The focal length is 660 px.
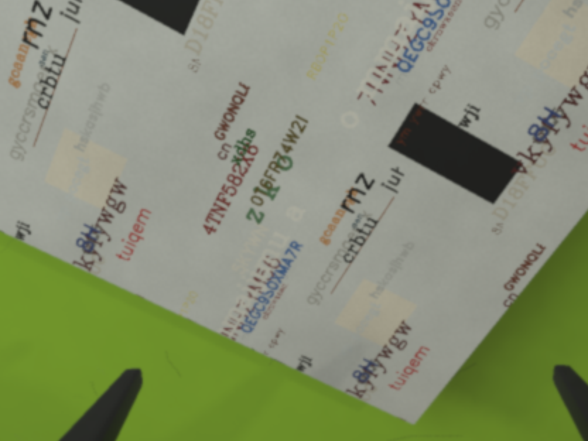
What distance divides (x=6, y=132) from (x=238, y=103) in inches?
2.77

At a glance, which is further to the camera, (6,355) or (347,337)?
(6,355)

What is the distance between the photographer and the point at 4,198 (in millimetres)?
211

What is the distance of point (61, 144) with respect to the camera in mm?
200

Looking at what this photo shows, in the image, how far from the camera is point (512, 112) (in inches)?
7.12

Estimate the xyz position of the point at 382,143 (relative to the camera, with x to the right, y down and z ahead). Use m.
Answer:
(0.025, -0.022, 0.189)

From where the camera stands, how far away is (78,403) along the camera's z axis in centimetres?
29.1

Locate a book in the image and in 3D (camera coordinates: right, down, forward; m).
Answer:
[280,133], at (-0.004, -0.025, 0.191)

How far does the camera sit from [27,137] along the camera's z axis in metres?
0.201

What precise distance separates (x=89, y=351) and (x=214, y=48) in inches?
5.97

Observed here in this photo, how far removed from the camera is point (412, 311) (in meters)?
0.213

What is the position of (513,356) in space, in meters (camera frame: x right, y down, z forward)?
(0.087, 0.054, 0.257)

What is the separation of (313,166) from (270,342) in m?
0.066

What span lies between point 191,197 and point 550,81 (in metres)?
0.109

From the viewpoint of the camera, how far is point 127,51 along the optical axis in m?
0.186

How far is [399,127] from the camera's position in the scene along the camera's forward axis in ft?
0.612
